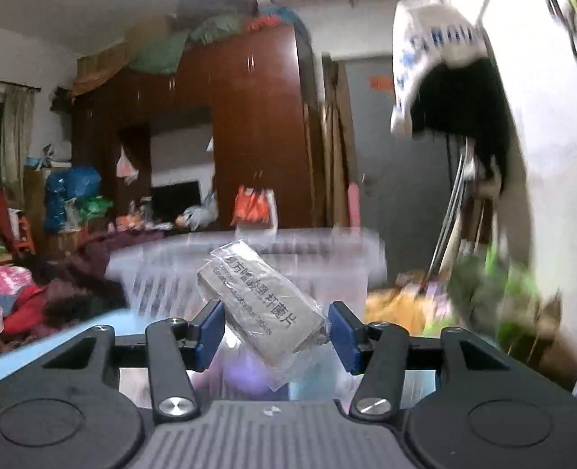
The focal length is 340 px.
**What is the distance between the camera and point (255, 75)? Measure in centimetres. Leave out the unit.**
247

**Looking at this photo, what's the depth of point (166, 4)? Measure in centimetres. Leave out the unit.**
279

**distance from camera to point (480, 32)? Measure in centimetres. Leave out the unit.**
107

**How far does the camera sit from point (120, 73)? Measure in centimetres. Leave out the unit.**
288

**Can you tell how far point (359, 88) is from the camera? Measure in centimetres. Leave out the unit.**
257

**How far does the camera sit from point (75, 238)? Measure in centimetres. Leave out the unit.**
273

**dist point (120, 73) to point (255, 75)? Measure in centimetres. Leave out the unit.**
158

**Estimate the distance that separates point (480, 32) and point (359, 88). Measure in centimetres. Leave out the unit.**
155

